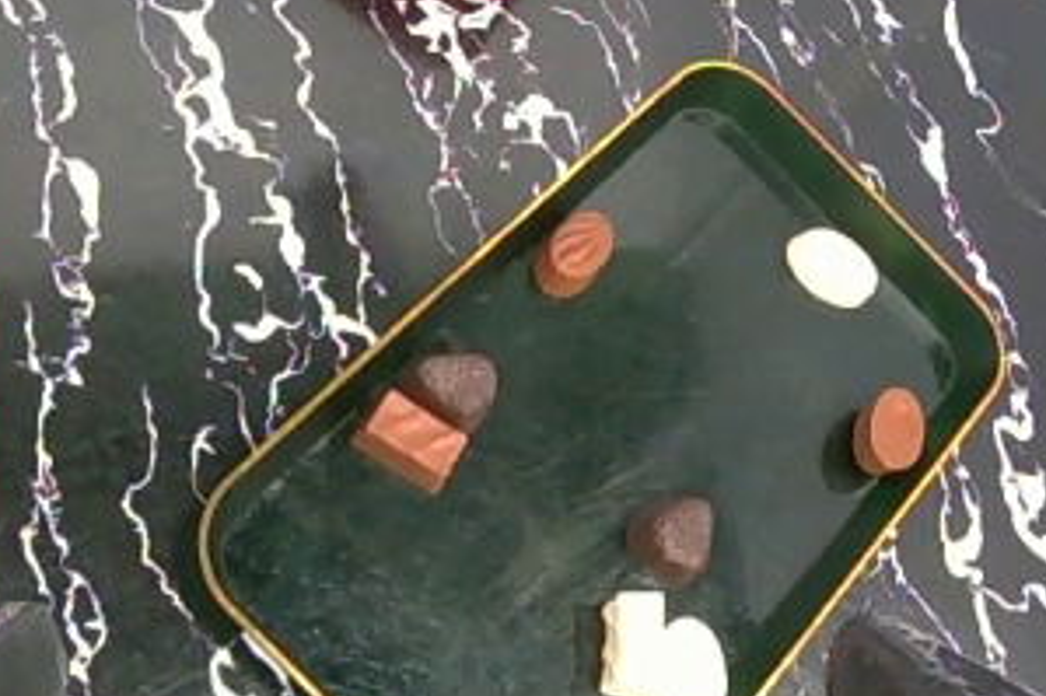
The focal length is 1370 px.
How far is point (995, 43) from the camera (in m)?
0.643
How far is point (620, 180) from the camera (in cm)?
54.7
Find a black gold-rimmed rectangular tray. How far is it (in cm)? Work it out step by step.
Pixel: (432, 620)
Edge pixels: (437, 288), (798, 649)
Size in pixels = √((798 - 437)² + (649 - 288)²) = 511 px
Actual size ≈ 18.4 cm
Depth = focal length × actual size / size in pixels = 1370 × 18.4 / 511 = 49.3 cm
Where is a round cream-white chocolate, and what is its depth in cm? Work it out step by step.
Pixel: (827, 260)
Edge pixels: (800, 235), (865, 300)
Size in pixels = √((865 - 800)² + (300 - 235)²) = 92 px
Actual size ≈ 3.7 cm
Depth = focal length × actual size / size in pixels = 1370 × 3.7 / 92 = 55.1 cm
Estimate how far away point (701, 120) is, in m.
0.568
